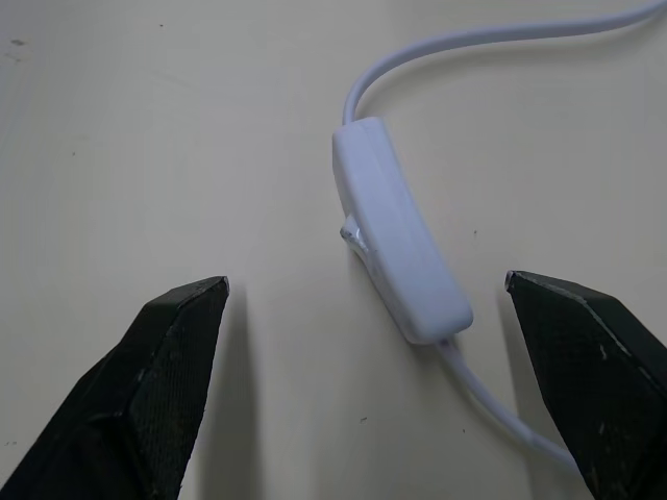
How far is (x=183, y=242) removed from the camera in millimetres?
121

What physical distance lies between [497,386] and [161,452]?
0.268 feet

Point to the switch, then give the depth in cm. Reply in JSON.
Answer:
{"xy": [401, 243], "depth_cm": 9.1}

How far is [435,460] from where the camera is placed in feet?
0.337

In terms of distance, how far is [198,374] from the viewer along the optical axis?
8.1 cm

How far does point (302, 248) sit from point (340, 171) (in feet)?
0.086

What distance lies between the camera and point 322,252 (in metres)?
0.118

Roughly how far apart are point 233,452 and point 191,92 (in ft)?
0.368

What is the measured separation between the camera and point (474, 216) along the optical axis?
12.0 cm

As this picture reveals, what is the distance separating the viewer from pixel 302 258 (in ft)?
0.386

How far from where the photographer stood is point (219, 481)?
4.02 inches

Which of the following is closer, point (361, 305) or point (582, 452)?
point (582, 452)

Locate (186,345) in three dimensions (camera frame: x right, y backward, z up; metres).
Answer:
(-0.026, -0.075, -0.018)

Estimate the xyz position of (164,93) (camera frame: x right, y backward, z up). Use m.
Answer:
(-0.055, -0.138, 0.053)

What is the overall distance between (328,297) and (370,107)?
6.2 centimetres

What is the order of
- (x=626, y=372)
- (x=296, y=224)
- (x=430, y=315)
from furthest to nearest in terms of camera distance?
(x=296, y=224), (x=430, y=315), (x=626, y=372)

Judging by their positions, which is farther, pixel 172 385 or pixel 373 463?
pixel 373 463

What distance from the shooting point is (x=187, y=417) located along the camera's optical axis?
75mm
